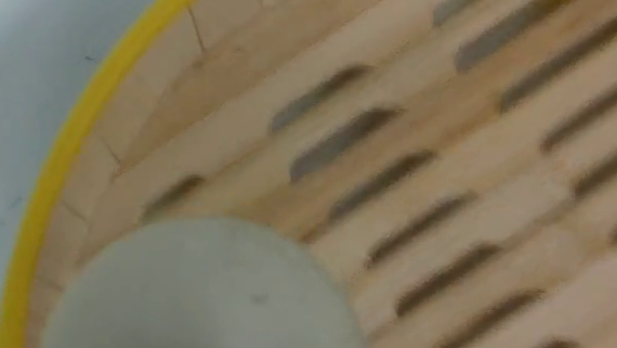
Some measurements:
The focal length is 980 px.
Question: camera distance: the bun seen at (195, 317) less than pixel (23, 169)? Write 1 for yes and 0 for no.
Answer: 1

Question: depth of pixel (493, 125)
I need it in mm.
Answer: Approximately 260 millimeters

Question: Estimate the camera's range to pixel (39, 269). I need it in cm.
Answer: Approximately 21.7 centimeters

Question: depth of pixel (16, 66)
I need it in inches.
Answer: Approximately 11.7 inches

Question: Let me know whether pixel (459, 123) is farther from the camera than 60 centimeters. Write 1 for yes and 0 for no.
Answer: 0

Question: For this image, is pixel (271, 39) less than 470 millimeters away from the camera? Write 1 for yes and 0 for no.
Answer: 1

